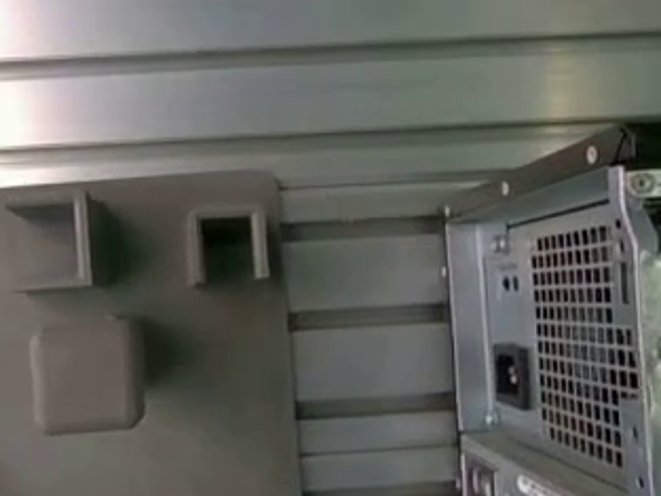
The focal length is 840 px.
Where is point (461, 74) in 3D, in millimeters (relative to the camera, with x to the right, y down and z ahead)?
(58, -78, 390)

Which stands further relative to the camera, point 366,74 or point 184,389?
point 366,74

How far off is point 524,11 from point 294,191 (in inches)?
5.25

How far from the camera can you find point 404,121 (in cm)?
38.5

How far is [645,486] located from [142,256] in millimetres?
221

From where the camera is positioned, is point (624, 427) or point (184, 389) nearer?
point (624, 427)

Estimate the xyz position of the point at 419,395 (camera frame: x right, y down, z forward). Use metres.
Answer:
(0.039, 0.066, 0.380)

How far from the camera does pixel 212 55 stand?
14.75 inches

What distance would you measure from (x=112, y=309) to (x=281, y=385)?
8.1 centimetres

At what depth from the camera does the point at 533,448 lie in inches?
12.75

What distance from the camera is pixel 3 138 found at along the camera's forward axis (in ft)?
1.18

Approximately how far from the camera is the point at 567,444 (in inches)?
11.66

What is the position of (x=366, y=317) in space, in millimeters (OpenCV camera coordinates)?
(15, 31, 379)

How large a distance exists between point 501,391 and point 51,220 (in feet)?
0.66

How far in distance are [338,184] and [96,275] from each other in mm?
117

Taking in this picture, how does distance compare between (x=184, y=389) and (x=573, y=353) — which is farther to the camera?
(x=184, y=389)

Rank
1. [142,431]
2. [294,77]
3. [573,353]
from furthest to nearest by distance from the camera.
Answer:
[294,77], [142,431], [573,353]

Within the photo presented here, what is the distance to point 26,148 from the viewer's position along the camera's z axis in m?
0.36

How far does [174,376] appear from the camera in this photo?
14.04 inches

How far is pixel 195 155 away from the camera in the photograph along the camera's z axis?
1.217 feet

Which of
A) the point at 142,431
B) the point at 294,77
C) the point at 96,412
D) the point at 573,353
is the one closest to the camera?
the point at 96,412

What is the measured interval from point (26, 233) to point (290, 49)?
143 millimetres

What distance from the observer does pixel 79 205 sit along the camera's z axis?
0.32 meters
